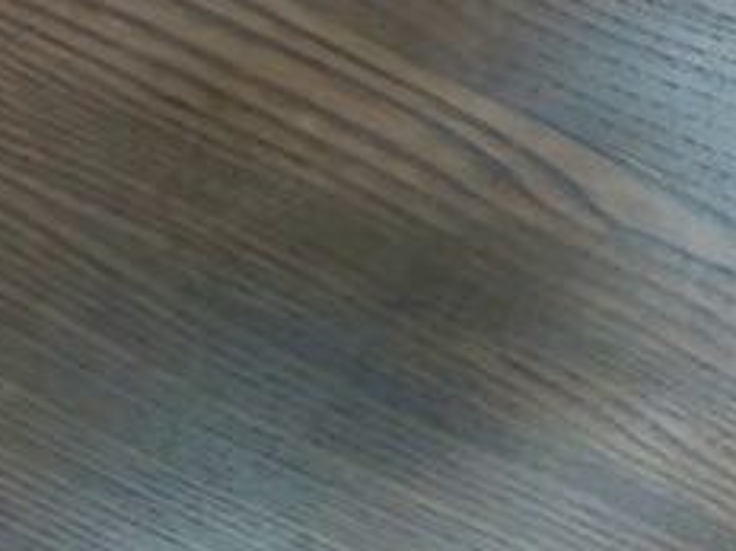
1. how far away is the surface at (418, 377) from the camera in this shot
10.3 inches
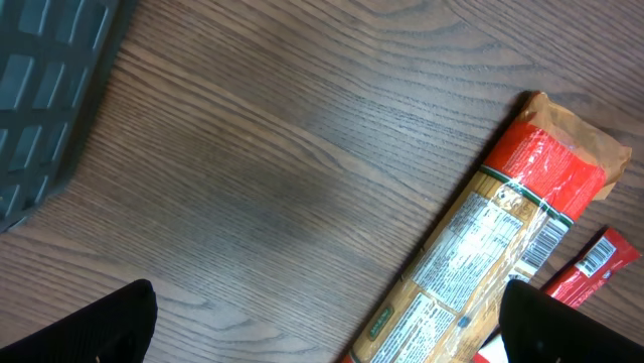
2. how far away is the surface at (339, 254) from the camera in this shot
10.5 inches
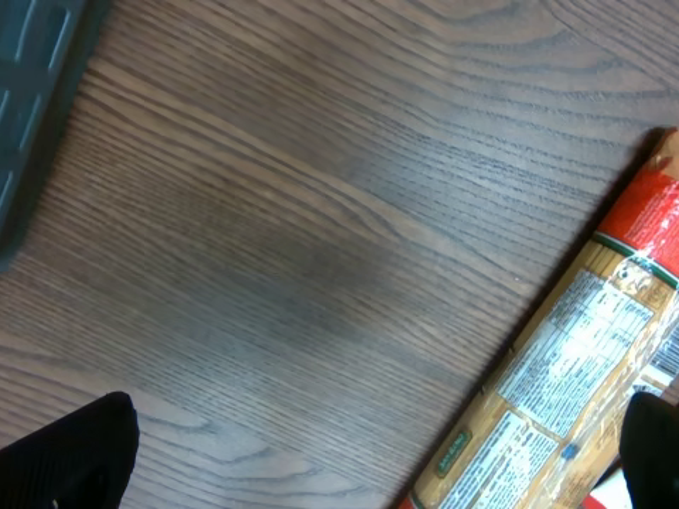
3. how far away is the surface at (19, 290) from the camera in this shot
10.5 inches
